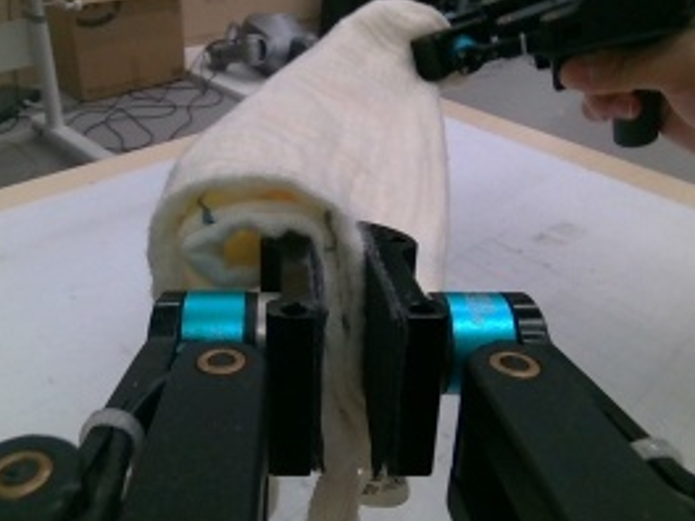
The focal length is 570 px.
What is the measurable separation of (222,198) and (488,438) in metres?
0.063

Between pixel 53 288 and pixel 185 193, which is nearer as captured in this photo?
pixel 185 193

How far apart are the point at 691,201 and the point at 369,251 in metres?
0.573

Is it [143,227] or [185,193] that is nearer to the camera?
[185,193]

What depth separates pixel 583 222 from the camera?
1.648 feet

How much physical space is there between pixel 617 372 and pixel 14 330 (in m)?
0.356

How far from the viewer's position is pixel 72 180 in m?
0.478

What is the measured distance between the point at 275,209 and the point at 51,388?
24.9 centimetres

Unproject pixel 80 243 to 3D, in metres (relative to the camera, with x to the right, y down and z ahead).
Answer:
(-0.195, -0.012, 0.396)

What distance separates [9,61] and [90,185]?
64.00 inches

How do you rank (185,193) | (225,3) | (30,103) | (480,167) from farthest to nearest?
(225,3)
(30,103)
(480,167)
(185,193)

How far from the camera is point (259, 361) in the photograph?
69 mm

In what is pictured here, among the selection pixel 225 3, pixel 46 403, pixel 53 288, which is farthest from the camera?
pixel 225 3

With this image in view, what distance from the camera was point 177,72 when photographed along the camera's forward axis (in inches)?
100.32

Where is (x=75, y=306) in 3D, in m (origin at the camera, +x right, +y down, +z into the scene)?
(-0.172, 0.029, 0.343)

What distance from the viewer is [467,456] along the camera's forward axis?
0.076m

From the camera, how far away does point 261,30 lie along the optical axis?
8.400 ft

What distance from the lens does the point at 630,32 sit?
283 millimetres

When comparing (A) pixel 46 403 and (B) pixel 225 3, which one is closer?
(A) pixel 46 403

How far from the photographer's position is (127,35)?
2281mm

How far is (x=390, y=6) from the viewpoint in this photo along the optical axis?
30.9cm

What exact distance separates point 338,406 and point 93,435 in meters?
0.044

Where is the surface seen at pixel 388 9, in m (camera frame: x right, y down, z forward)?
(0.021, -0.135, 0.308)
